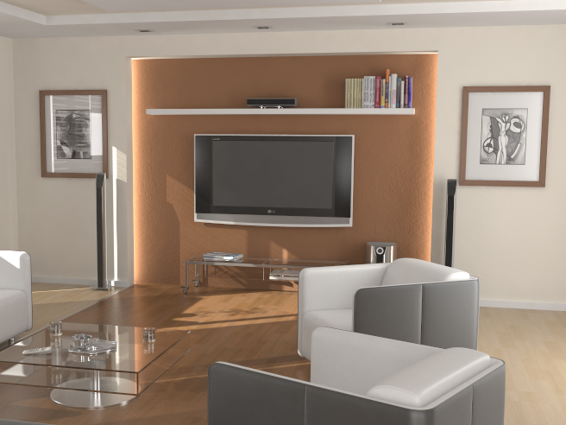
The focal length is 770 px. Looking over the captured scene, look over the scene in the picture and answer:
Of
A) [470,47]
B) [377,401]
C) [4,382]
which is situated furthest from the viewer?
[470,47]

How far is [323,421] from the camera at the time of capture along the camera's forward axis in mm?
2632

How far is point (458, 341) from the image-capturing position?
4.75 m

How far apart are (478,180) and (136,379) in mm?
4135

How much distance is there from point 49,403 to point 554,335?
3891 millimetres

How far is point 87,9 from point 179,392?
3572 mm

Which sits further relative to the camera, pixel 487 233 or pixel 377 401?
pixel 487 233

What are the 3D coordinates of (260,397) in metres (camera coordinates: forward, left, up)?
(2.79, 0.08, -0.68)

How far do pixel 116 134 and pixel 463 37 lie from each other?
343 centimetres

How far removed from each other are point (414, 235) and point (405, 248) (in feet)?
0.51

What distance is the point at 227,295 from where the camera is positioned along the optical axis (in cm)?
739

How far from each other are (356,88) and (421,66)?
643 millimetres

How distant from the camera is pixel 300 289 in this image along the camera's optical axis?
5.09 m

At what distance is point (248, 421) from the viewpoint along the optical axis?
2.83 metres

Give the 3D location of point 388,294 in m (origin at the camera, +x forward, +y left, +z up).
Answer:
(4.51, -0.62, -0.48)

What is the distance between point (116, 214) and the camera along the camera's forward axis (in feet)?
25.3

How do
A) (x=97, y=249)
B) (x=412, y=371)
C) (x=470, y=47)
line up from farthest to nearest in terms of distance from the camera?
(x=97, y=249), (x=470, y=47), (x=412, y=371)

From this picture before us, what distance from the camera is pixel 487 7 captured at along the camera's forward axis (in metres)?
6.12

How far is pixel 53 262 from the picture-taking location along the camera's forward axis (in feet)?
25.9

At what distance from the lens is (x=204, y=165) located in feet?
25.1

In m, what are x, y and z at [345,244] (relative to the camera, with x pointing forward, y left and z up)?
(7.55, -0.61, -0.31)

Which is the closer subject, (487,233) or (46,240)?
(487,233)

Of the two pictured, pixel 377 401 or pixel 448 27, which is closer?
pixel 377 401
